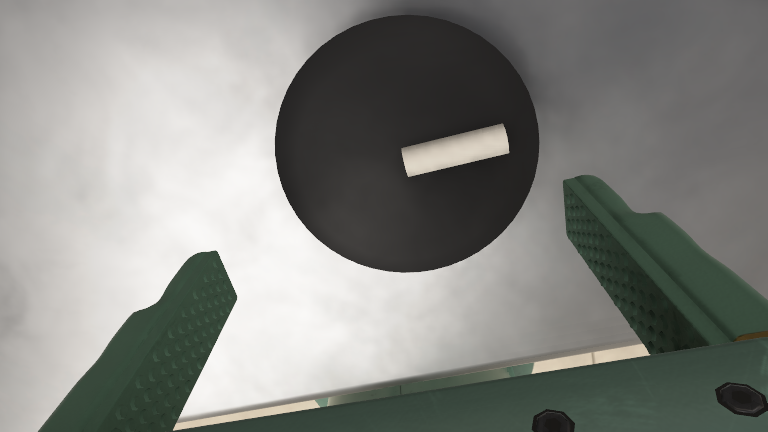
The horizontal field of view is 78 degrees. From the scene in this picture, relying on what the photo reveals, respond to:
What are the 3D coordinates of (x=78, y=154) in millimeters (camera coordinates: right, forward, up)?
(-129, 198, 26)

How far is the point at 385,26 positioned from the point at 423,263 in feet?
0.27

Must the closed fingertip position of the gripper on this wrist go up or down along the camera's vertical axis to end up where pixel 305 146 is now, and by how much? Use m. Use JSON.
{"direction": "up", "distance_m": 0.031}

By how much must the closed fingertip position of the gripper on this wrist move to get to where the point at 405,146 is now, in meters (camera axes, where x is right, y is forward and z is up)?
(0.005, 0.001, 0.031)

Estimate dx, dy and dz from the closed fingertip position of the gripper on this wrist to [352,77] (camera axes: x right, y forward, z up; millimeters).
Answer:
(-11, -7, 51)

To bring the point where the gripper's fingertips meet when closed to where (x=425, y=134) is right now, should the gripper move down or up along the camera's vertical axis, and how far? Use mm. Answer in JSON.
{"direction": "up", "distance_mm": 35}

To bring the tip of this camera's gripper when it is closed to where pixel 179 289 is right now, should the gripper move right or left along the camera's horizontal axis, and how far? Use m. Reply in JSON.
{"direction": "left", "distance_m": 0.060}

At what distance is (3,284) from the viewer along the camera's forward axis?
0.23 meters

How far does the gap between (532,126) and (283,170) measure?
85mm

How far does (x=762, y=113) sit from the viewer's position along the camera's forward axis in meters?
0.18

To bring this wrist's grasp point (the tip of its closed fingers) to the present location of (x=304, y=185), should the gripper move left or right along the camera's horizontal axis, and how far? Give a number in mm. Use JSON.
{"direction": "left", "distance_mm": 29}

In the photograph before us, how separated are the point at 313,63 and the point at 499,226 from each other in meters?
0.08

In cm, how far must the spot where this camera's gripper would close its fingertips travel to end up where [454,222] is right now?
2.6

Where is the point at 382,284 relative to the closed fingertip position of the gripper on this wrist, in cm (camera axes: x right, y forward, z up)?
(-0.2, 6.3, -2.3)

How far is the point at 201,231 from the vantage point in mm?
209

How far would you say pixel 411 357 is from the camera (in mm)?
231

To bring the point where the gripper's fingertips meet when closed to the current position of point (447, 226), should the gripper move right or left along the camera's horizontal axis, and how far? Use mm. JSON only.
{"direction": "right", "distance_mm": 20}

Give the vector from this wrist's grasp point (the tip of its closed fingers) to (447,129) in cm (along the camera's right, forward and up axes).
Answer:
(1.9, -0.2, 3.6)

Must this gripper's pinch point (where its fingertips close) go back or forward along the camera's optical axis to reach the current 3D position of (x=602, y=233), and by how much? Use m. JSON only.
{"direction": "back", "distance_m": 0.036}

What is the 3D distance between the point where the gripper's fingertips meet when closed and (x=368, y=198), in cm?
1.8
